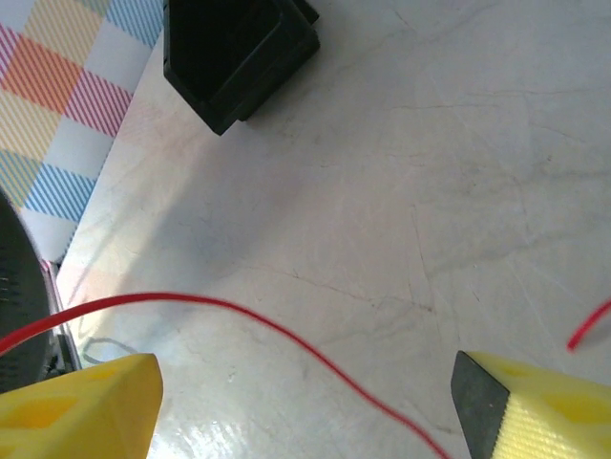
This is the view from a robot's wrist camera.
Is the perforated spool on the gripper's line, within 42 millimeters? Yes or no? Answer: No.
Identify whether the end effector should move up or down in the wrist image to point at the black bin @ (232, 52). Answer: Up.
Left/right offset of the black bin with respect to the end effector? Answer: 79 millimeters to the left.
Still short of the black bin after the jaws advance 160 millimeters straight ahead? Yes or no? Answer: Yes.
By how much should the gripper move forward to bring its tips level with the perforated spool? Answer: Approximately 41 millimeters.
